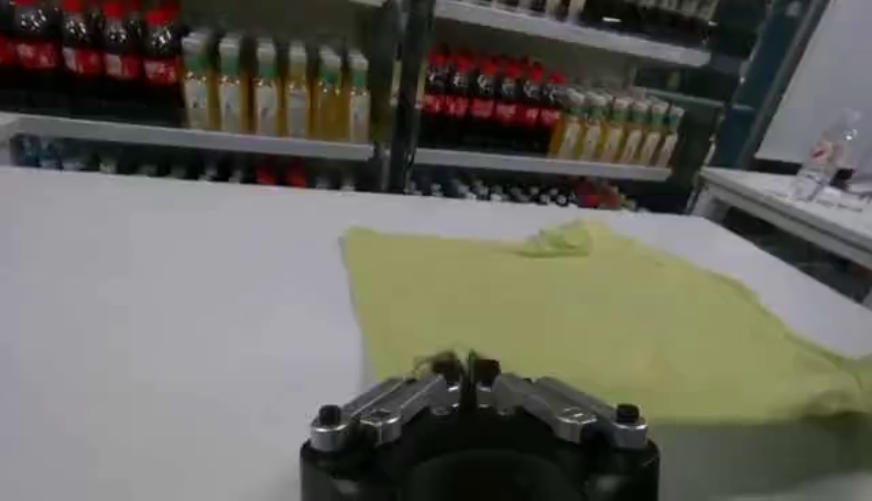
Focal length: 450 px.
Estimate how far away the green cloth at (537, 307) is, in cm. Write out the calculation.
Actual span ≈ 52.5 cm
Endpoints: (350, 278), (828, 352)
Span in the image = √((828 − 350)² + (352 − 278)²) = 484 px
Distance = focal length × actual span ÷ span in the image = 450 × 52.5 ÷ 484 = 48.8 cm
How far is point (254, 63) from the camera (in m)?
1.032
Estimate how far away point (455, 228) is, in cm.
63.0
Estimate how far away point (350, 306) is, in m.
0.425
